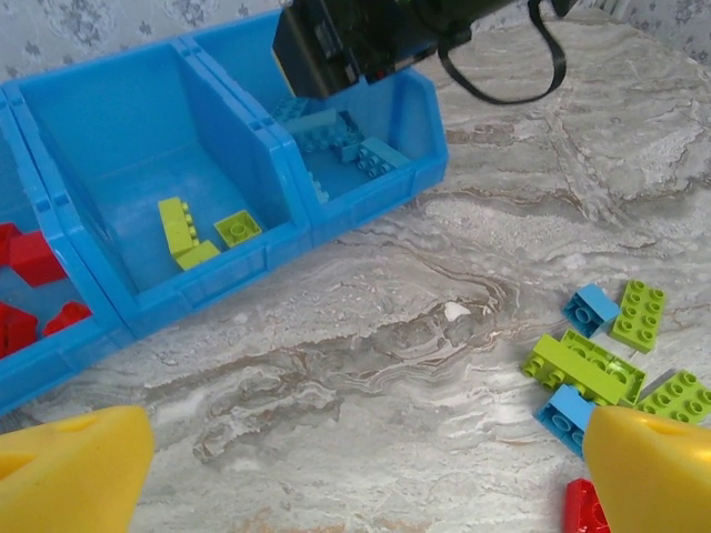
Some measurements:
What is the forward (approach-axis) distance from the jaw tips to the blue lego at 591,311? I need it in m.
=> 0.230 m
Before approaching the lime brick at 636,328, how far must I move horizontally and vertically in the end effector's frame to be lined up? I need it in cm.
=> Right 22.2 cm, down 12.7 cm
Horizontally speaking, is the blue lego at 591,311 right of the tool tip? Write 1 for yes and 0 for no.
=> 1
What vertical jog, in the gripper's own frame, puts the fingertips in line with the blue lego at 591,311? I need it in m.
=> Down 0.109 m
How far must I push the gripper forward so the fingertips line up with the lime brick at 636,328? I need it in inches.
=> 9.2 in
